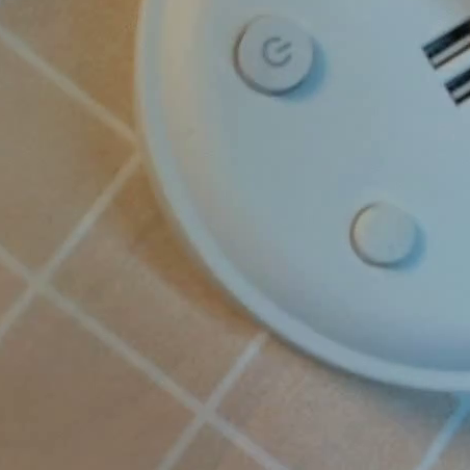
1. gripper aperture needed for the power button at (x=276, y=46)? Tell me briefly.
15 millimeters wide.
2. How far into the scene is the power button at (x=276, y=46), counting from the camera? Tell me briefly.
Maybe 178 millimeters.
